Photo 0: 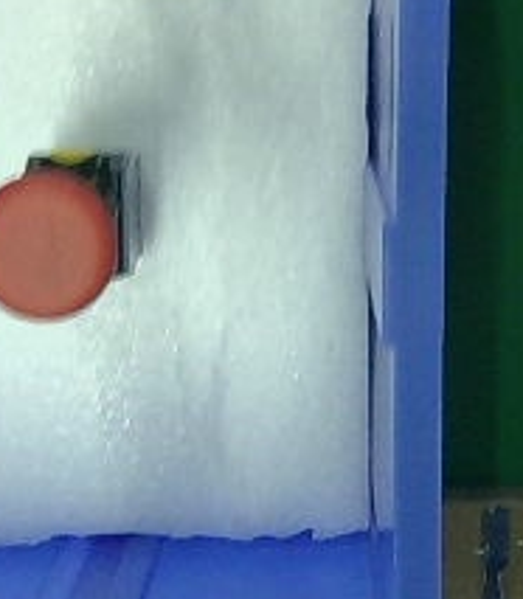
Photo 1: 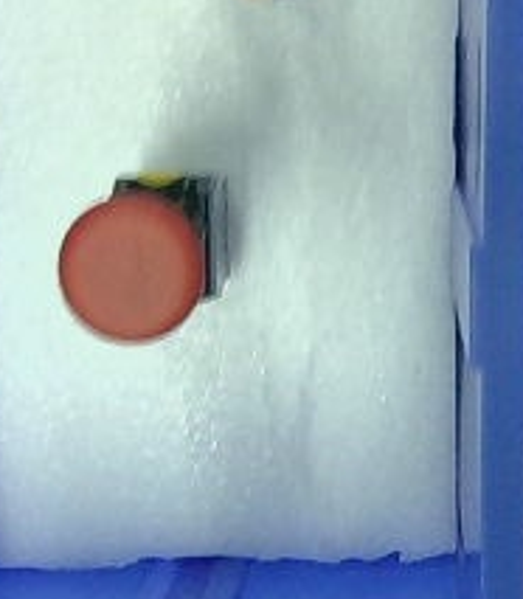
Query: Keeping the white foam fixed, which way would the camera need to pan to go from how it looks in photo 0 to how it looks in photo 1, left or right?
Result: left
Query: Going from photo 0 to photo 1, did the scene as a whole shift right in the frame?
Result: yes
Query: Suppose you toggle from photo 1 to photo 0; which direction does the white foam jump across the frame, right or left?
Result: left
